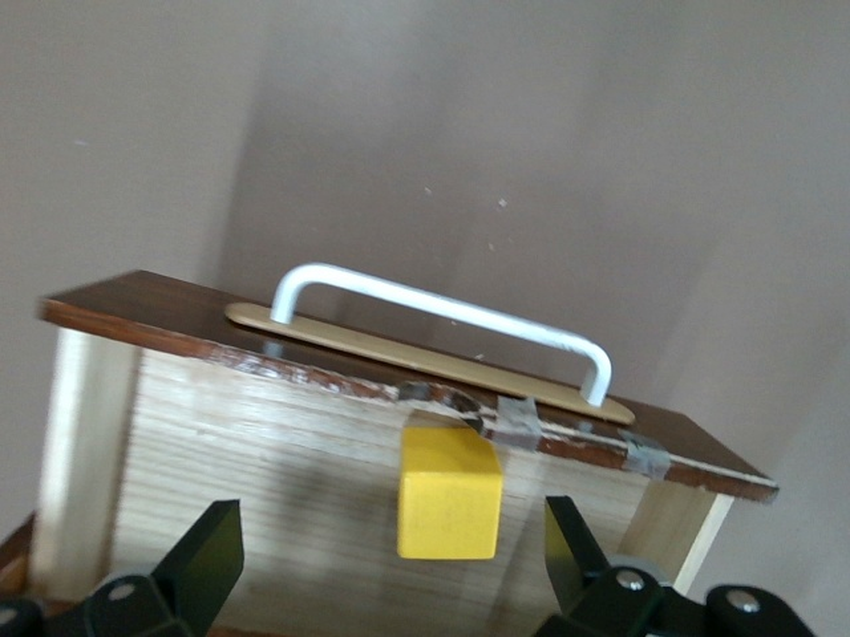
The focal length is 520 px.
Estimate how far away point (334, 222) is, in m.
0.369
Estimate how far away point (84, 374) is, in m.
0.223
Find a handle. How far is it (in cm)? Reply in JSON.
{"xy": [311, 272], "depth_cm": 22.8}
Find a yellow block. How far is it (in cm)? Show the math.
Pixel: (449, 491)
Edges: (448, 559), (452, 428)
Size in the image = sqrt((452 - 448)^2 + (559 - 428)^2) = 131 px
Actual size: about 6.5 cm
Distance from the camera = focal length * actual size / size in the image = 520 * 6.5 / 131 = 25.8 cm
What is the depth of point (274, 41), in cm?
33.2
